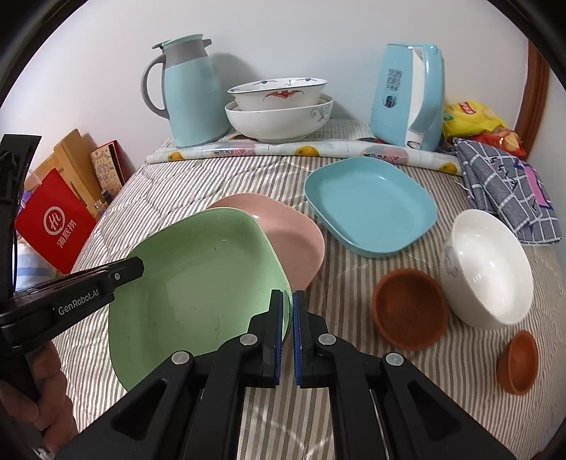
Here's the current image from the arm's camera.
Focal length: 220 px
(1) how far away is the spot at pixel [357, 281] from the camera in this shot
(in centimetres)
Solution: 19.6 cm
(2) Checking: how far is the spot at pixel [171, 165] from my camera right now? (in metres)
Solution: 0.359 m
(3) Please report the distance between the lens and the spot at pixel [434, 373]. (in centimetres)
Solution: 13.1 cm
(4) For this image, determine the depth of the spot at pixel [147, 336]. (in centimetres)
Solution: 14.2 cm
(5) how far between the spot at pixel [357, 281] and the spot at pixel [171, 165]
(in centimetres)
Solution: 37.9 cm
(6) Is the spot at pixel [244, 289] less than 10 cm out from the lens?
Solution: no
